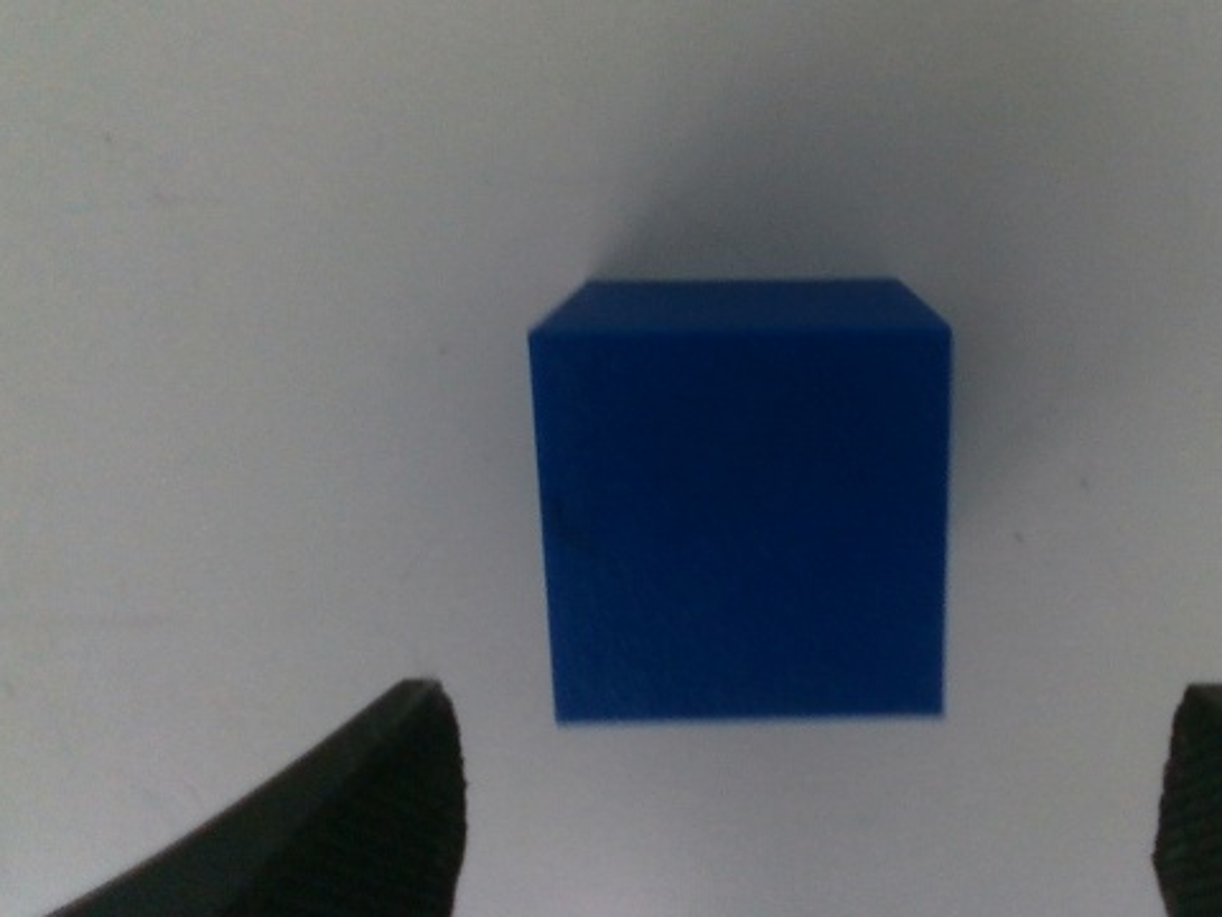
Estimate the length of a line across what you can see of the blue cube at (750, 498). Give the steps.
Physical size ≈ 4.6 cm
Edge pixels: (541, 503), (946, 495)
Size in pixels = sqrt((946 - 541)^2 + (503 - 495)^2) = 405 px
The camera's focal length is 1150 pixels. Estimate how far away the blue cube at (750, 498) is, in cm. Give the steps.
Depth = focal length * physical size / size in pixels = 1150 * 4.6 / 405 = 13.1 cm
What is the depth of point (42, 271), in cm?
17.4
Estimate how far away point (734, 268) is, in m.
0.174
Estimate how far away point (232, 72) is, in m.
0.168
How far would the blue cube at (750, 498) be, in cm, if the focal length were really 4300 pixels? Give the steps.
Depth = focal length * physical size / size in pixels = 4300 * 4.6 / 405 = 48.8 cm
